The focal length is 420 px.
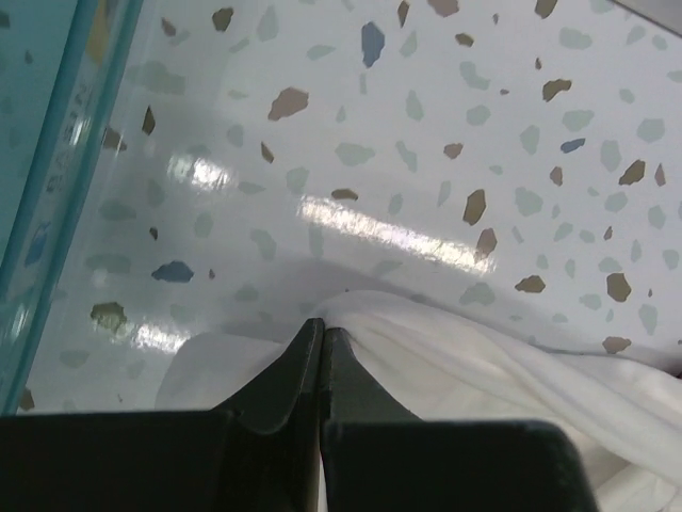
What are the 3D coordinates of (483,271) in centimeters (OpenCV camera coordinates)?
(7.9, 0.7, 24.1)

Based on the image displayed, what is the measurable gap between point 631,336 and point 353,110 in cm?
22.7

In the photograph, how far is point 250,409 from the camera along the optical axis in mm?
73

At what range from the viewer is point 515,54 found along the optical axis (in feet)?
0.742

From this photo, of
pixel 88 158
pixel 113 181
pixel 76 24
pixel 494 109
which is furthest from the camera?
pixel 494 109

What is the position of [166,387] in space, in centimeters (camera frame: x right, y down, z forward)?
(-9.6, 6.8, 21.8)

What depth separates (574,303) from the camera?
0.839 ft

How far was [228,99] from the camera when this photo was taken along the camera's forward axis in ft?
0.668

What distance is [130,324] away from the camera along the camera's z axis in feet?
0.691

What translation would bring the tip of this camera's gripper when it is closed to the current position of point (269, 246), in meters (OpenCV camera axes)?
(-0.033, -0.031, 0.069)

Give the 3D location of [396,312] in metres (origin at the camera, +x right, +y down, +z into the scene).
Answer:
(0.027, 0.029, 0.230)

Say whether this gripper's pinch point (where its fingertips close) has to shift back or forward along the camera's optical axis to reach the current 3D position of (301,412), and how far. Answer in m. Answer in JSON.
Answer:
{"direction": "back", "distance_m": 0.075}

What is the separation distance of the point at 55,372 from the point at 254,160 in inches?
5.78

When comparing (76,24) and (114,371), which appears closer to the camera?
(76,24)

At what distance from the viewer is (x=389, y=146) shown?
0.221m

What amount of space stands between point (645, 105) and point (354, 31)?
0.179 metres

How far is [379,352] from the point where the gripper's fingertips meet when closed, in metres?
0.091

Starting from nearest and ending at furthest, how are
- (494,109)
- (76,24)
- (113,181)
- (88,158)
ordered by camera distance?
1. (76,24)
2. (88,158)
3. (113,181)
4. (494,109)

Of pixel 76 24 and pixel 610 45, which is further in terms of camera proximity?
pixel 610 45

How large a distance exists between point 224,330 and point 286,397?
14.9 centimetres

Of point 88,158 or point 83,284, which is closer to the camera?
point 88,158

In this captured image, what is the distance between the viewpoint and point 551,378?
0.769ft

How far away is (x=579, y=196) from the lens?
9.66 inches

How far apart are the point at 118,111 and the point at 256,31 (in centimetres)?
7.6

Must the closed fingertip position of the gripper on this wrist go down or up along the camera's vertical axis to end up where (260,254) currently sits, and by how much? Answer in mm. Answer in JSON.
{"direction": "up", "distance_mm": 27}

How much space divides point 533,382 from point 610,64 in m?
0.188

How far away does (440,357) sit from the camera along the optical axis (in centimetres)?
23.2
